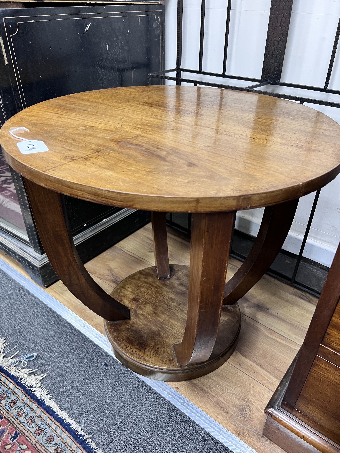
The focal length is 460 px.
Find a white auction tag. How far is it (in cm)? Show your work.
Pixel: (31, 146)
Endpoints: (17, 146), (46, 146)
Size in pixels = 46 − 17 = 29 px
Actual size ≈ 5.6 cm
Depth = focal length × actual size / size in pixels = 460 × 5.6 / 29 = 88.8 cm
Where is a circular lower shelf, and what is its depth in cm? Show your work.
Pixel: (164, 327)
Endpoints: (111, 294), (226, 358)
Size in pixels = √((226 − 111)² + (358 − 294)²) = 132 px
Actual size ≈ 36.7 cm
Depth = focal length × actual size / size in pixels = 460 × 36.7 / 132 = 127.9 cm
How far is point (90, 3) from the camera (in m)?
1.380
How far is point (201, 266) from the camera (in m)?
0.866
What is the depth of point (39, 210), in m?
1.009
